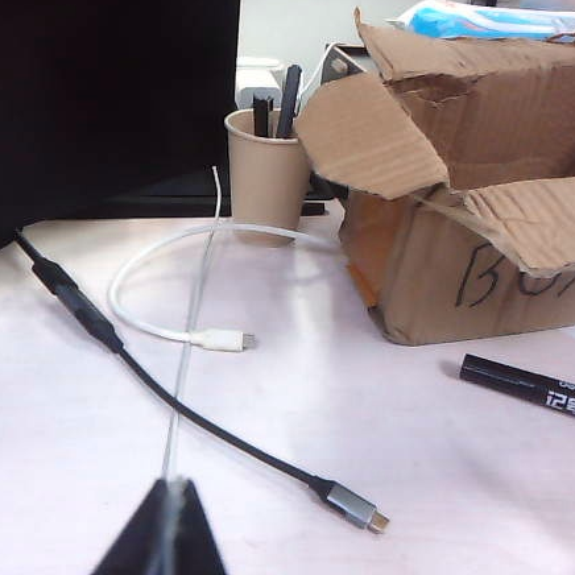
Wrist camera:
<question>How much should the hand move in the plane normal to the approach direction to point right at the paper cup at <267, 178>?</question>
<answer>Go 2.9 cm right and 8.3 cm down.</answer>
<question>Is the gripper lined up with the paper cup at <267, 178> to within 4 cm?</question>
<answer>No.</answer>
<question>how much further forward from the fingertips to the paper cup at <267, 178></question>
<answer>It's 35.4 cm.</answer>
